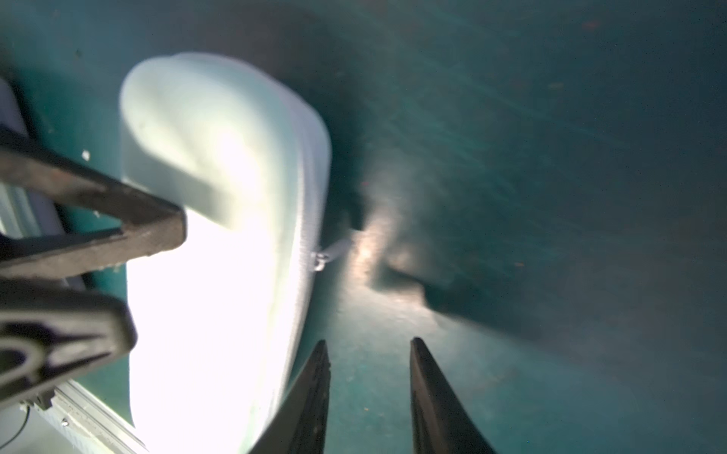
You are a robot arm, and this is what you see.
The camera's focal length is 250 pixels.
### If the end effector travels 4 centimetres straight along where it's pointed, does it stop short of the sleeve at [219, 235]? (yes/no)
No.

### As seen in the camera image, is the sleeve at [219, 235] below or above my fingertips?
Above.

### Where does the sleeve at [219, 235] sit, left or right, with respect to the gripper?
left

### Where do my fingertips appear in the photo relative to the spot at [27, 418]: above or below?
Above.

